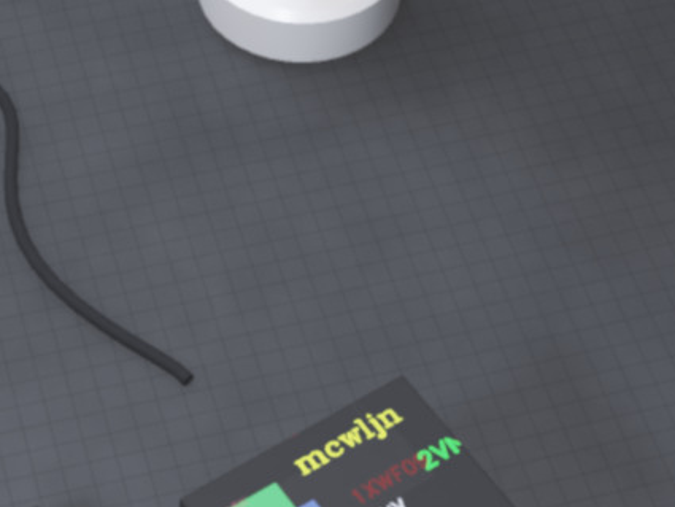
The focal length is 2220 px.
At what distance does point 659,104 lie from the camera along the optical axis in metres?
1.066

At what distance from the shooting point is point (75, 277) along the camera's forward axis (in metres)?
0.986

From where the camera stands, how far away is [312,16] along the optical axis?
1045 mm

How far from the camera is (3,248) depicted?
99.3 centimetres

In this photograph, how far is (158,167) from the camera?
40.42 inches

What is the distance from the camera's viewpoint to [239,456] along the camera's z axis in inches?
36.73

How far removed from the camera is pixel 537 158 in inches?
41.02

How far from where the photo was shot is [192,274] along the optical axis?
990 millimetres
